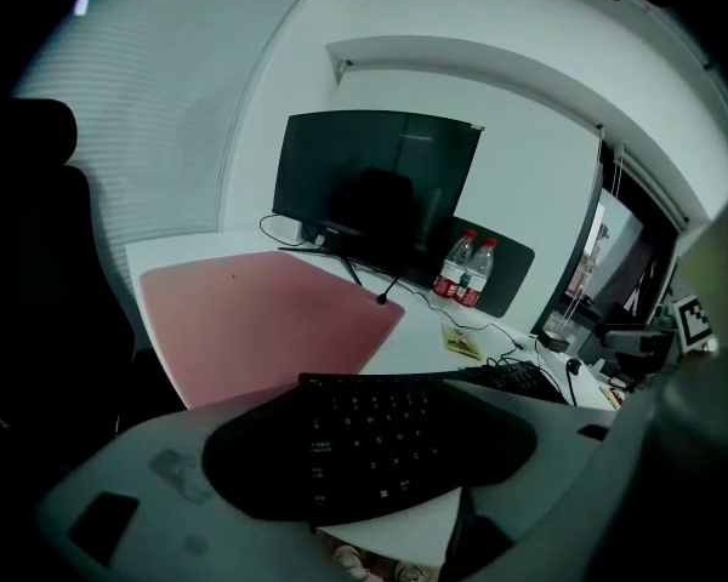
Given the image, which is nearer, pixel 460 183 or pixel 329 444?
pixel 329 444

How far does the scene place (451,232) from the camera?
0.469 m

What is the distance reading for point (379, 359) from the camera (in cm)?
24.4

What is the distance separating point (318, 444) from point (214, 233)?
760 millimetres

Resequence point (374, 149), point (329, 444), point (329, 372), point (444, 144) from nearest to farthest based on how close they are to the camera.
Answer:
point (329, 444), point (329, 372), point (444, 144), point (374, 149)

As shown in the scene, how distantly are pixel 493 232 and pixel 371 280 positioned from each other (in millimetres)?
373

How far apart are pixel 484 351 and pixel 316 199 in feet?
1.958

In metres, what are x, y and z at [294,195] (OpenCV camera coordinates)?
(-0.233, -0.316, 0.551)

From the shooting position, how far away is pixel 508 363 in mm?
305

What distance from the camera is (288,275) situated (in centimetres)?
40.0

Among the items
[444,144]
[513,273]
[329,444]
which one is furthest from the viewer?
[513,273]

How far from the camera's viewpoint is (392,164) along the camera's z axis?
0.383 meters

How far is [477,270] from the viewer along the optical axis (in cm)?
41.4

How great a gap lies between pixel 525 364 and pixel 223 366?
0.480 metres

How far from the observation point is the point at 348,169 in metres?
0.438

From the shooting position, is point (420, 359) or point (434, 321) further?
point (434, 321)

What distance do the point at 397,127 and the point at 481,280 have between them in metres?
0.431

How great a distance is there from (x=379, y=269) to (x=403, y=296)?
163mm

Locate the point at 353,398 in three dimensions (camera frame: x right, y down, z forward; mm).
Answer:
(-10, 99, 153)

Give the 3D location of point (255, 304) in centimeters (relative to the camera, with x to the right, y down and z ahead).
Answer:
(-17.4, 2.2, 27.0)

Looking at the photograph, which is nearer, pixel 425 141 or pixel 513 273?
pixel 425 141

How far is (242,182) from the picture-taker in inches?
23.05

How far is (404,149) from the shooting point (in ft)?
1.176
